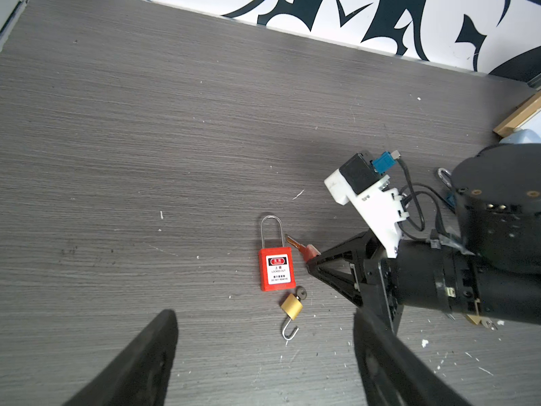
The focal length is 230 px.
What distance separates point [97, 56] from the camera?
roughly 0.337 m
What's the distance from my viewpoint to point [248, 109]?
roughly 0.371 m
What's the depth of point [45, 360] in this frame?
roughly 0.215 m
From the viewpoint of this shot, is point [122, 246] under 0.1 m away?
no
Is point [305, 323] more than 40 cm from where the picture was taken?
no
